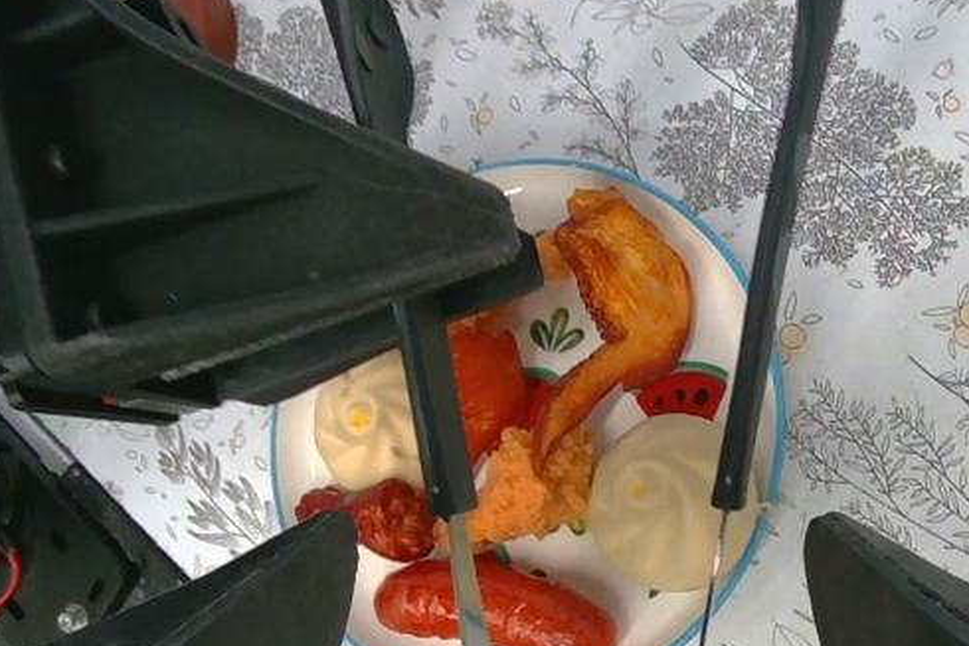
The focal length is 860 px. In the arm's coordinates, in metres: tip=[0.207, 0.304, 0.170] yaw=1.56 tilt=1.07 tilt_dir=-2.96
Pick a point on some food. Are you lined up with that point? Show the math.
Food: at (548, 625)
Where the gripper would land if lowered vertically: (715, 547)
Error right in the picture ≈ -0.059 m
Error up in the picture ≈ -0.026 m
Picture right, in the arm's axes = (cos(yaw), sin(yaw)) = (cos(1.56), sin(1.56)) = (0.011, 1.000)
Picture up, in the arm's axes = (-sin(yaw), cos(yaw)) = (-1.000, 0.011)
Move = error right × picture right + error up × picture up = -0.059 × (0.011, 1.000) + (-0.026) × (-1.000, 0.011) = (0.025, -0.059) m
New position = tip + move = (0.207, 0.304) + (0.025, -0.059) = (0.232, 0.245) m
Distance to move = √(0.025² + (-0.059)²) = 0.064 m
Lined up (within 0.02 m)? 0.064 ≥ 0.02, so no
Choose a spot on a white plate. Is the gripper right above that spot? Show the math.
White plate: at (653, 619)
Where the gripper would land if lowered vertically: (715, 547)
Error right in the picture ≈ -0.029 m
Error up in the picture ≈ -0.024 m
Picture right, in the arm's axes = (cos(yaw), sin(yaw)) = (cos(1.56), sin(1.56)) = (0.011, 1.000)
Picture up, in the arm's axes = (-sin(yaw), cos(yaw)) = (-1.000, 0.011)
Move = error right × picture right + error up × picture up = -0.029 × (0.011, 1.000) + (-0.024) × (-1.000, 0.011) = (0.024, -0.029) m
New position = tip + move = (0.207, 0.304) + (0.024, -0.029) = (0.231, 0.275) m
Distance to move = √(0.024² + (-0.029)²) = 0.038 m
Lined up (within 0.02 m)? 0.038 ≥ 0.02, so no
